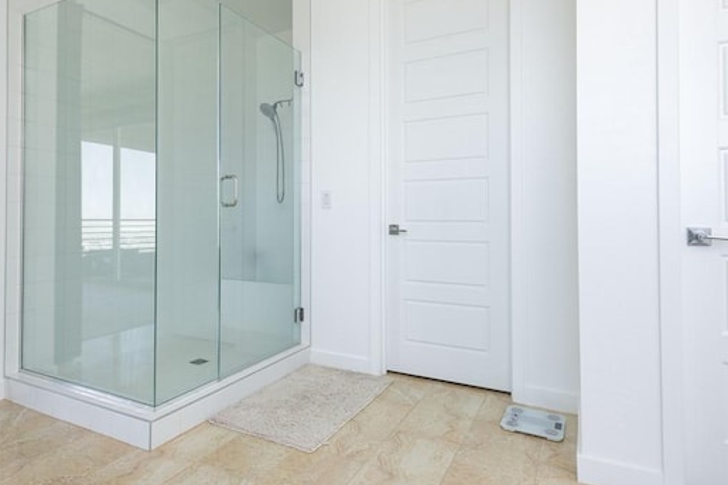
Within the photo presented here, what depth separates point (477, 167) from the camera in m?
2.52

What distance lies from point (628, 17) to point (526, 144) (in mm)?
803

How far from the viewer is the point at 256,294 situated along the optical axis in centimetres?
271

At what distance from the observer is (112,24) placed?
85.7 inches

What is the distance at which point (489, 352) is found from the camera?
2544 millimetres

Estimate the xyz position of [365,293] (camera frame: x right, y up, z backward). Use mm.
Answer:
(5, -314, -2776)

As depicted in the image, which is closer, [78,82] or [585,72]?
[585,72]

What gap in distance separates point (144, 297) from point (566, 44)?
2419 mm

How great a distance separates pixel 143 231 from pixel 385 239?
54.1 inches

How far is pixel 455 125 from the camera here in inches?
101

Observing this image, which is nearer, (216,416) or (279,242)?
(216,416)

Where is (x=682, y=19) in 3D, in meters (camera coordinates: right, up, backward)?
(1.15, 0.81, -1.62)

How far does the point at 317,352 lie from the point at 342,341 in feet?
0.69

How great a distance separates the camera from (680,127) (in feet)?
5.34

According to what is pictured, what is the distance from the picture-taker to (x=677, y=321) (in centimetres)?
156

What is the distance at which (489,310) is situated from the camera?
2.54m

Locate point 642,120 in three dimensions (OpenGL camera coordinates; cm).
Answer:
(97, 43, -157)

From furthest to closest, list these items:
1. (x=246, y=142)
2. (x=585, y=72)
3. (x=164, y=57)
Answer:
(x=246, y=142), (x=164, y=57), (x=585, y=72)

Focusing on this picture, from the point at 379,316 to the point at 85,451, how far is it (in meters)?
1.63

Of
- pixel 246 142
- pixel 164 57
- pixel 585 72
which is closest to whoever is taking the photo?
pixel 585 72

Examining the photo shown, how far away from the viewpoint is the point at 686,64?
1622 millimetres

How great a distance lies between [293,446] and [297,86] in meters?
2.16

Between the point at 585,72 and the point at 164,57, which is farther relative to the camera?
the point at 164,57
